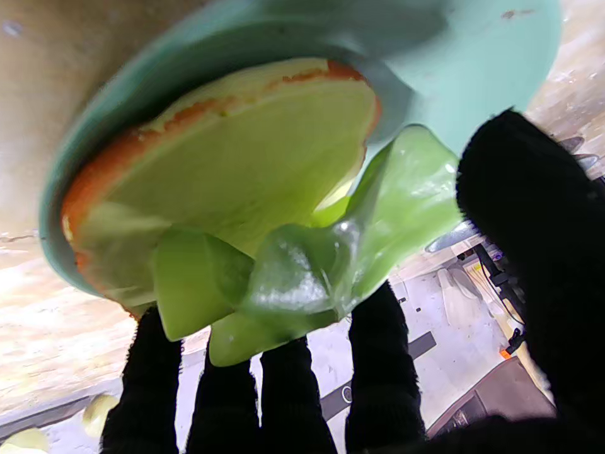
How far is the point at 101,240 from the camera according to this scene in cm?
9.0

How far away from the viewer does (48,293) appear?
6.58 inches

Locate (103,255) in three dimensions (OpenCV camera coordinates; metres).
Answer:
(-0.054, 0.008, 0.095)

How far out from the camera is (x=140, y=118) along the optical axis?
0.263ft

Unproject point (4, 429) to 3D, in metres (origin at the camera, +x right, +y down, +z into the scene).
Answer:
(-0.299, 0.204, 0.347)

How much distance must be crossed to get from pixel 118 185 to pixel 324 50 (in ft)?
0.198

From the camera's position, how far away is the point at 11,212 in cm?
10.8

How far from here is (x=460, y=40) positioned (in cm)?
9.8

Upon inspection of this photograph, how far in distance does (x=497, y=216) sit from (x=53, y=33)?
0.093m

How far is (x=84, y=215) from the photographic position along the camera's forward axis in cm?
8.1

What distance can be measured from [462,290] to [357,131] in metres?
0.998

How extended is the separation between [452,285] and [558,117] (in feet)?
2.726

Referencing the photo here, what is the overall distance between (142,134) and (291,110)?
0.035 metres

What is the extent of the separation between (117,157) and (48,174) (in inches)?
1.60

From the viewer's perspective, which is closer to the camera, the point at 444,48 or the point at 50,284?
the point at 444,48

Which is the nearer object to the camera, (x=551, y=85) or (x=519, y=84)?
(x=519, y=84)

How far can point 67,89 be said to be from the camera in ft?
0.261

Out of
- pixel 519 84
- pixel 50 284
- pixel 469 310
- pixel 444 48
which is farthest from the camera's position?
pixel 469 310

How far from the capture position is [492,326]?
94.7 cm

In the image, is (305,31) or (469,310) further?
(469,310)

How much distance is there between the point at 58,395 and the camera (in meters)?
0.385

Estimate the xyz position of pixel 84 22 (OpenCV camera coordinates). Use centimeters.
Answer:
(-4.3, -4.1, 6.9)

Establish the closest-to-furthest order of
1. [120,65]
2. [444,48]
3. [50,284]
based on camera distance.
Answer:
[120,65], [444,48], [50,284]
